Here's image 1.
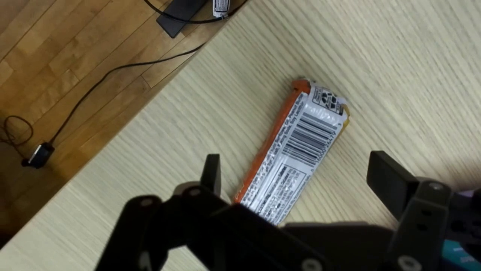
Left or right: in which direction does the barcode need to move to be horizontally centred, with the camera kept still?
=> left
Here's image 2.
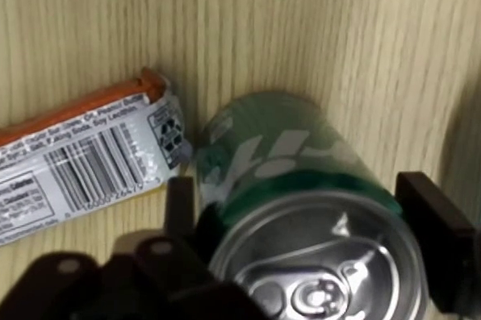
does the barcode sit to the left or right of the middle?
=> left
